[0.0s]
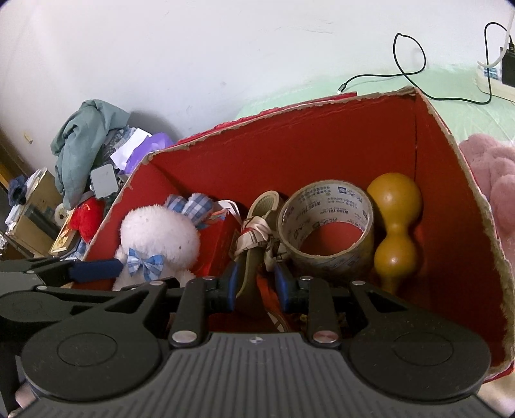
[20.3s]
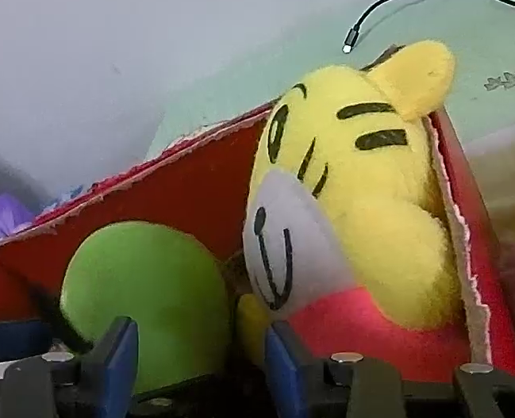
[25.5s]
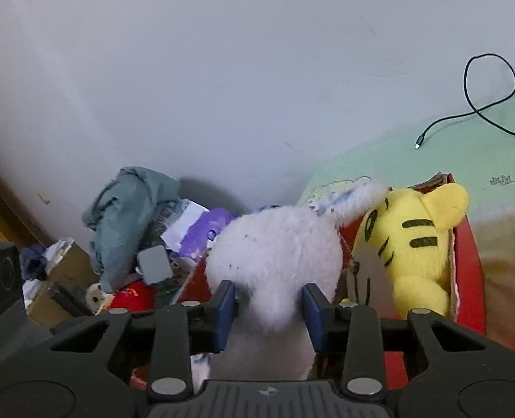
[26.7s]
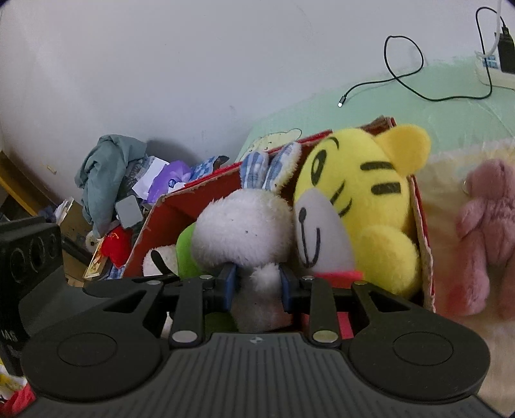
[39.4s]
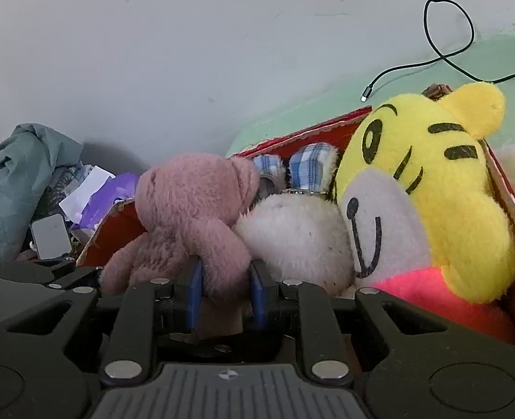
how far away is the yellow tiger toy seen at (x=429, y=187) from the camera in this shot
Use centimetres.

12.4

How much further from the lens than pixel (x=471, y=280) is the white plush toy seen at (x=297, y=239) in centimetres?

4.7

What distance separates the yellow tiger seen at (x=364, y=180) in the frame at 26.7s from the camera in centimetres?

10.5

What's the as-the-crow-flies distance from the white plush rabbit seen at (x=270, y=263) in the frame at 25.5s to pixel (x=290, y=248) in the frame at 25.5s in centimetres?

1.0

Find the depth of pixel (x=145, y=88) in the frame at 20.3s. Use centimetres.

72.2

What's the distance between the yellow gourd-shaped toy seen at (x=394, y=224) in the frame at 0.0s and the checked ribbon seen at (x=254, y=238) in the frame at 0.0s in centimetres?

12.3

